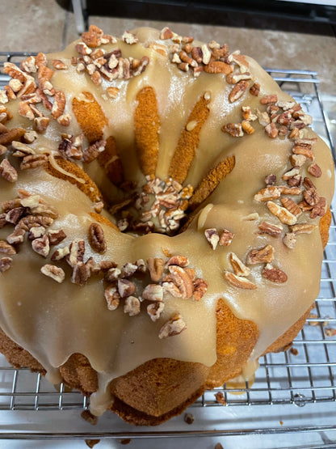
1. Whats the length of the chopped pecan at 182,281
22 mm
